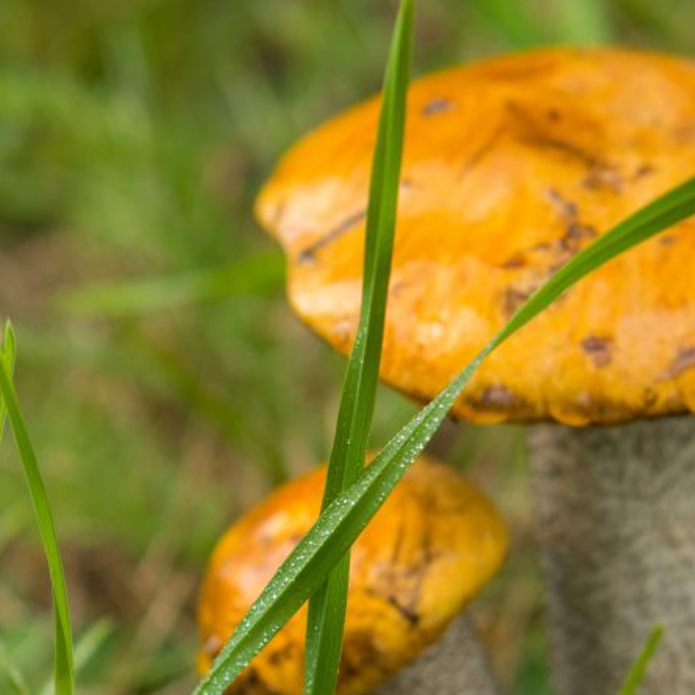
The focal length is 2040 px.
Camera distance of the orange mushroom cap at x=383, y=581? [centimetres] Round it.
That's 27 cm.
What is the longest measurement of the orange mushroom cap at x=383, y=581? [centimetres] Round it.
Roughly 5 cm at its longest.
